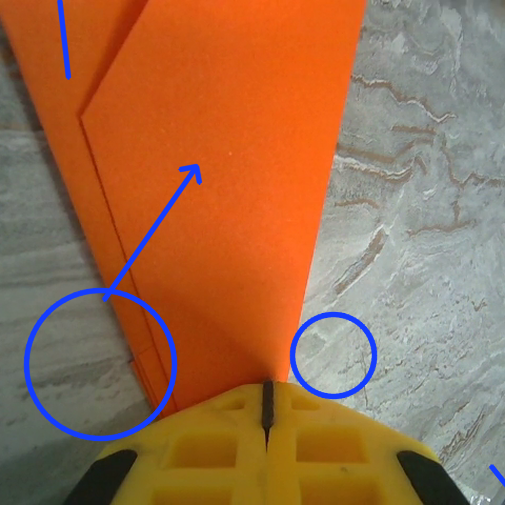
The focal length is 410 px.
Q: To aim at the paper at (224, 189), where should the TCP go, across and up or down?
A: 7 mm to the left / 51 mm up.
